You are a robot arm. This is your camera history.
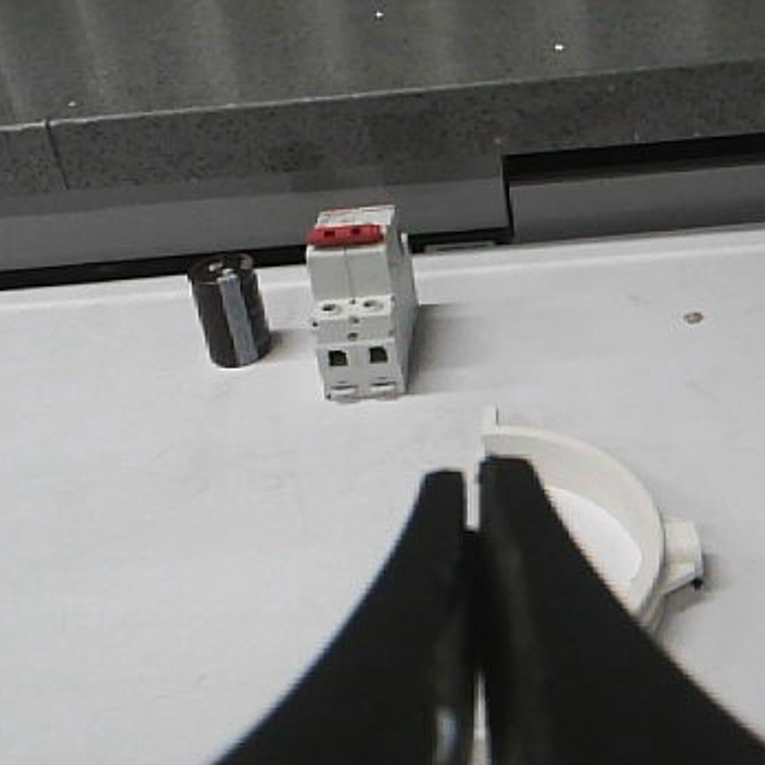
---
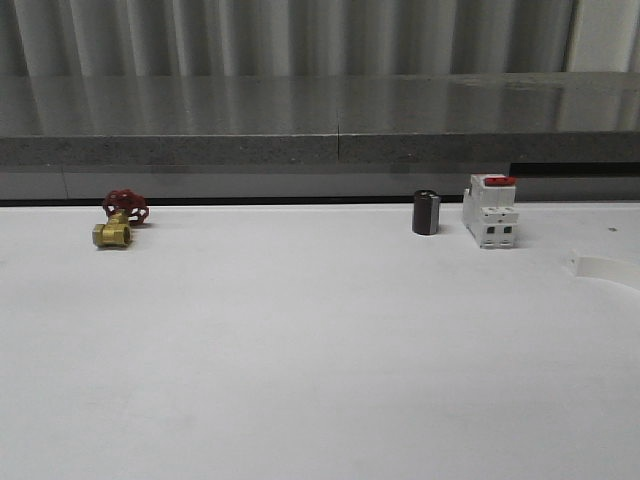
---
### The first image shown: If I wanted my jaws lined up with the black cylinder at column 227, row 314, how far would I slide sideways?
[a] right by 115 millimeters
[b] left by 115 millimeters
b

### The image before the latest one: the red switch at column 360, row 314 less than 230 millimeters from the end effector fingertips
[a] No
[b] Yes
a

